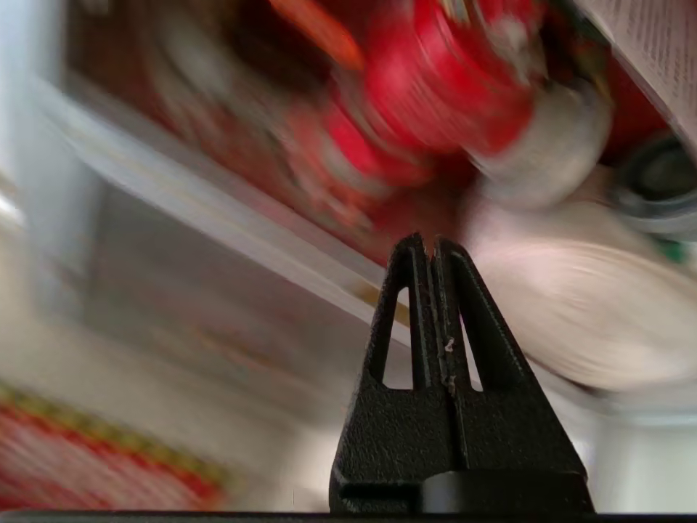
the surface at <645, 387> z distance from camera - 48.8 centimetres
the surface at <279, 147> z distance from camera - 37.6 centimetres
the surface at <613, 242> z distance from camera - 35.5 centimetres
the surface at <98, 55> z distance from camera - 34.5 centimetres
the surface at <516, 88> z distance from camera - 25.7 centimetres
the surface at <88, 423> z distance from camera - 106.7 centimetres
